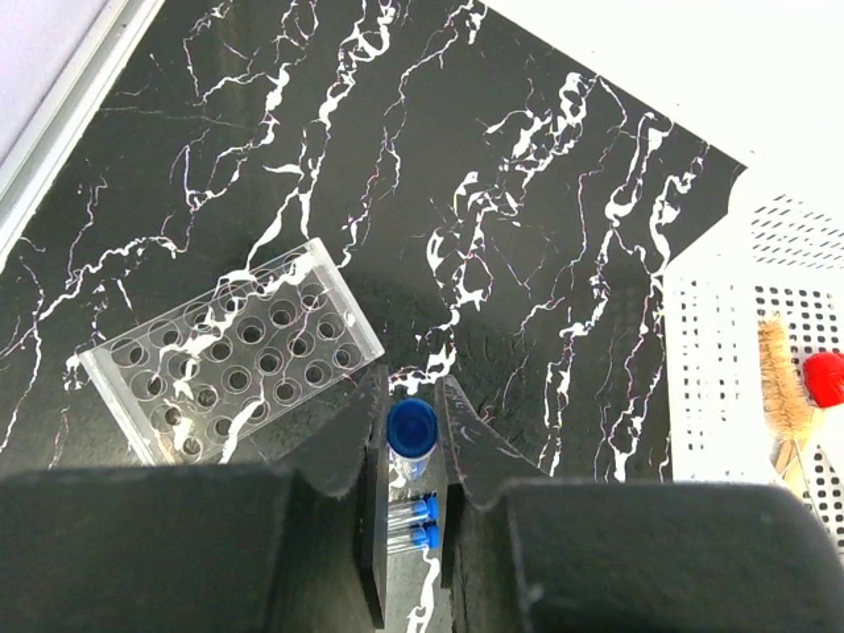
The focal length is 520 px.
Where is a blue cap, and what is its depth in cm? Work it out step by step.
Position in the image: (412, 421)
Edges: (412, 398), (412, 458)
Size in pixels = 458 - 398 = 60 px
True size ≈ 1.4 cm
Depth = focal length * true size / size in pixels = 520 * 1.4 / 60 = 12.1 cm
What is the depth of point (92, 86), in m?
0.294
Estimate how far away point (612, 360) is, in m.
0.370
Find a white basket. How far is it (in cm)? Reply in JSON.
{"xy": [772, 257], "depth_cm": 39.3}
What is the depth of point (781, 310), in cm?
41.5
